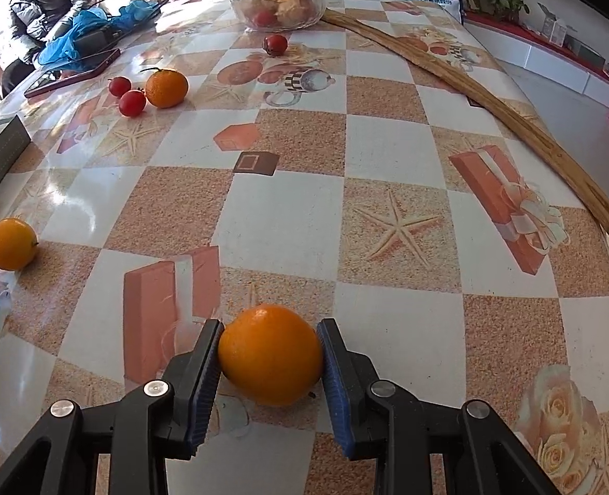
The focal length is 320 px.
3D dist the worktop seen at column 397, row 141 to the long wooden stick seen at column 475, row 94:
0.107 metres
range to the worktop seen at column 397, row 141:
0.196 metres
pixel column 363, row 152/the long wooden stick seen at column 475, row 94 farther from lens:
the long wooden stick seen at column 475, row 94
